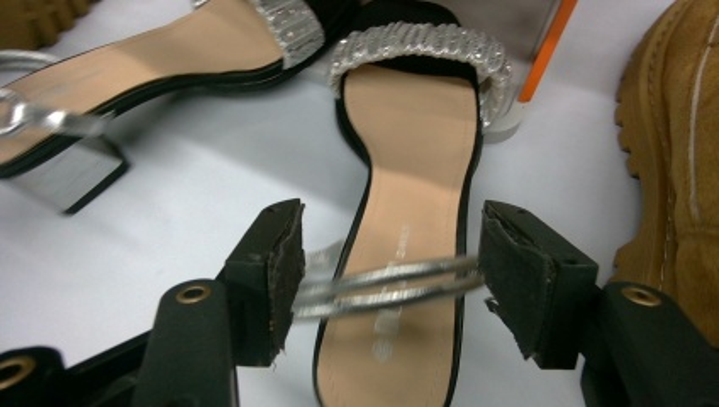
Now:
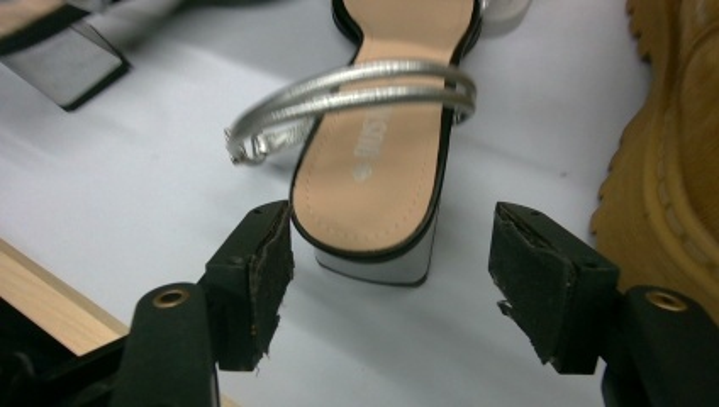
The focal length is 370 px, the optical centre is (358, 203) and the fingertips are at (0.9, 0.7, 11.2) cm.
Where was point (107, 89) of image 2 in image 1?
[106, 190]
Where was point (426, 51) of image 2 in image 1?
[436, 190]
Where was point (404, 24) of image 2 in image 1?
[410, 150]
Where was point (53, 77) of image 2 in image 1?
[53, 189]
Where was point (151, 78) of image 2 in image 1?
[152, 179]
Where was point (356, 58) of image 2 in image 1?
[367, 191]
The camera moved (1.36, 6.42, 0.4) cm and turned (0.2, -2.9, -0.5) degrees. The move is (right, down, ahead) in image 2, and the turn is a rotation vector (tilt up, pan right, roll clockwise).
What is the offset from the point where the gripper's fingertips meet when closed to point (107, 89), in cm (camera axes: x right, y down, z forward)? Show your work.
In image 1: (106, 190)
Lens distortion: small
Corrected for the turn = (106, 190) rotated by (-0.2, 2.9, 0.5) degrees = (133, 190)
Shift in y = 190 - 89 = 101 px
Pixels from centre = 190 - 203 = -13 px
Depth = (focal length * move down - pixels from centre * move ahead) / shift = (370 * 6.42 - (-13) * 0.4) / 101 = (2375.4 - (-5.2)) / 101 = 2380.6 / 101 = 23.6 cm
Right of the camera ~ -16.2 cm
Down from the camera ~ -7.4 cm
Offset = (right, down, depth) - fingertips = (-16.2, -7.4, 23.6) - (0.9, 0.7, 11.2) = (-17.1, -8.1, 12.4) cm
Would closing now pinch that exact spot? no
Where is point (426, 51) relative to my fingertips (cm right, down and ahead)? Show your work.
In image 1: (436, 190)
Lens distortion: small
Corrected for the turn = (436, 190) rotated by (-0.2, 2.9, 0.5) degrees = (456, 192)
Shift in y = 192 - 51 = 141 px
Pixels from centre = 192 - 203 = -11 px
Depth = (focal length * move down - pixels from centre * move ahead) / shift = (370 * 6.42 - (-11) * 0.4) / 141 = (2375.4 - (-4.4)) / 141 = 2379.8 / 141 = 16.9 cm
Right of the camera = (x - centre x) * depth / focal length = (426 - 358) * 16.9 / 370 = 3.1 cm
Down from the camera = (y - centre y) * depth / focal length = (51 - 203) * 16.9 / 370 = -6.9 cm
Offset = (right, down, depth) - fingertips = (3.1, -6.9, 16.9) - (0.9, 0.7, 11.2) = (2.2, -7.6, 5.7) cm
Would closing now pinch that exact spot? no
